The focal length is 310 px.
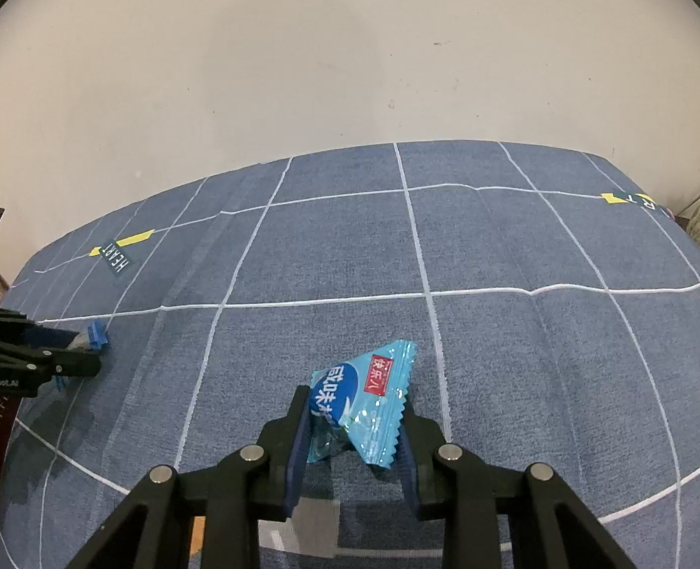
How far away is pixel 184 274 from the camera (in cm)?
22.1

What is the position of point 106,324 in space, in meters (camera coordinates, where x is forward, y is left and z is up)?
(0.199, 0.207, -0.028)

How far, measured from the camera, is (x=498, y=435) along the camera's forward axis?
104 mm

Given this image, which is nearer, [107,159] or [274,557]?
[274,557]

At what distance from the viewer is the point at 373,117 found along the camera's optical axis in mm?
321

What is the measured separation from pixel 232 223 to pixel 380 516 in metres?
0.256

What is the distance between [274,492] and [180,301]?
0.177m

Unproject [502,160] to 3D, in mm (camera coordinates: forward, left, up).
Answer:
(279, -160, 135)

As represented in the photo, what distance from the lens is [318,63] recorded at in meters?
0.281

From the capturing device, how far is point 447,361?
13.4 centimetres

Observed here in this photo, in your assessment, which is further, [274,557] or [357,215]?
[357,215]

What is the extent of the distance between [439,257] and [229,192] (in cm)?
25.3

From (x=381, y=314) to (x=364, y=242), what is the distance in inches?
2.61

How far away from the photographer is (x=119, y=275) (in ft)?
0.826

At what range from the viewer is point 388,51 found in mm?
266

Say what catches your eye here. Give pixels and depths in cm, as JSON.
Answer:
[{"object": "red label", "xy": [379, 375], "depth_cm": 9.9}]

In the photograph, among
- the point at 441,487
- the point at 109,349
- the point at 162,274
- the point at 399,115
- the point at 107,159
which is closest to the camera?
the point at 441,487

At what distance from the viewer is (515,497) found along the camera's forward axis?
0.185ft
